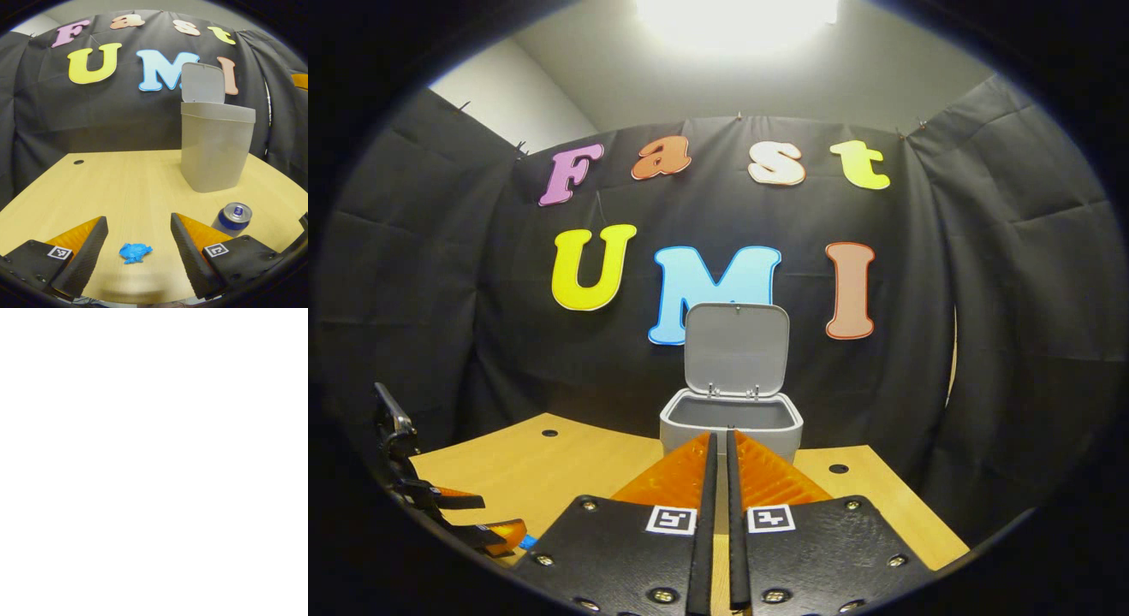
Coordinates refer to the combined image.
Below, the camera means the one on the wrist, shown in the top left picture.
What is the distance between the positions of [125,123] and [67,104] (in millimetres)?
393

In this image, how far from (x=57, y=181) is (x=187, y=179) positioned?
534 millimetres

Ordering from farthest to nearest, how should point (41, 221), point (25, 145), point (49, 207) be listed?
point (25, 145), point (49, 207), point (41, 221)

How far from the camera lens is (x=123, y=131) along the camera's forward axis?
0.79 metres

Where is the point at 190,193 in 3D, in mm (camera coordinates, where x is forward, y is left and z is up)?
(429, -124, -149)

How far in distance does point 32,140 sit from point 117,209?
2.970 feet

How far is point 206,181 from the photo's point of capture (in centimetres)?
41.1

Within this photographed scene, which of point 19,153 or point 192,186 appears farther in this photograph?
point 19,153

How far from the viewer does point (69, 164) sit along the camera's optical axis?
63.4 cm

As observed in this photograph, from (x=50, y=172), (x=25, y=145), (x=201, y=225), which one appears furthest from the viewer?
(x=25, y=145)

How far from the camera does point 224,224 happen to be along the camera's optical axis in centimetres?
18.1

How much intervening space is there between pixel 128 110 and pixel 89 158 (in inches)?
15.36

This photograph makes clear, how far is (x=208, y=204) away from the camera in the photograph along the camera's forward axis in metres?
0.37

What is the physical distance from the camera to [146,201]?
393 mm

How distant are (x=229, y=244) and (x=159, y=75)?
32.60 inches

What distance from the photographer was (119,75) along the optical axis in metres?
0.65

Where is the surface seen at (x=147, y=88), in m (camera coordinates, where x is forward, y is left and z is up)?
(0.687, 0.024, 0.415)

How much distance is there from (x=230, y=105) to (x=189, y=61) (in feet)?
1.83

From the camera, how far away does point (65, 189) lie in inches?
16.45

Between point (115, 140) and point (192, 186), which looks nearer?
point (192, 186)

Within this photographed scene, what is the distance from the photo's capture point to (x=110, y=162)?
0.68 metres

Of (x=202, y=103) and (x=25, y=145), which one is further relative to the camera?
(x=25, y=145)

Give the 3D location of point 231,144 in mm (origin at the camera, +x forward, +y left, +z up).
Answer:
(374, -241, 34)
